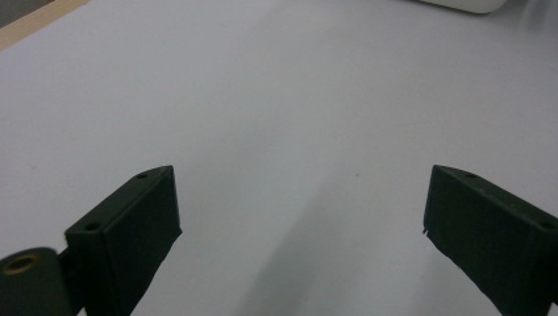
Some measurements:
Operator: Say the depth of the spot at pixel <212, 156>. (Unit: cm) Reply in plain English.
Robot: Approximately 19.8cm.
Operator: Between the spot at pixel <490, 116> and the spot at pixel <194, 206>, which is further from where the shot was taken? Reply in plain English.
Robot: Farther: the spot at pixel <490, 116>
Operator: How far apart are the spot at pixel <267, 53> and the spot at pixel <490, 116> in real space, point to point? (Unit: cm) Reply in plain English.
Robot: 18.6cm or so.
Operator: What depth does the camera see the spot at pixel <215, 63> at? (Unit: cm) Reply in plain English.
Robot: Somewhere near 25.6cm.
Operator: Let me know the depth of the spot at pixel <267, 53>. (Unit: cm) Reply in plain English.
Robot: Somewhere near 26.2cm.
